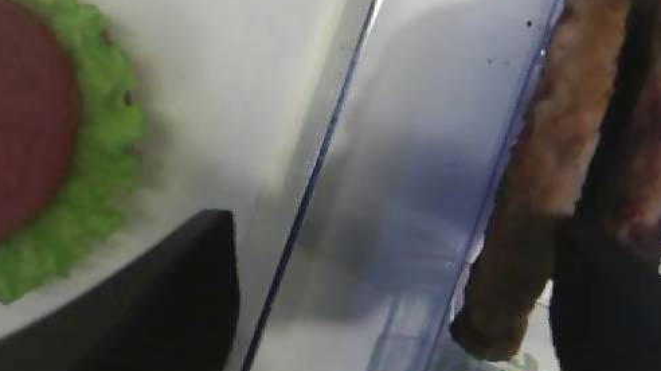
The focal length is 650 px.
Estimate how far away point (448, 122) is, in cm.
22.0
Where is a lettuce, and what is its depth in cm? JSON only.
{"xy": [40, 253], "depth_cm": 21.1}
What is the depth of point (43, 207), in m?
0.208
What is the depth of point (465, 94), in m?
0.219
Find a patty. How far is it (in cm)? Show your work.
Position in the image: (26, 105)
Edges: (25, 10), (25, 222)
Span in the image = 222 − 10 = 212 px
Physical span ≈ 6.6 cm
Distance = focal length × physical span / span in the image = 650 × 6.6 / 212 = 20.2 cm
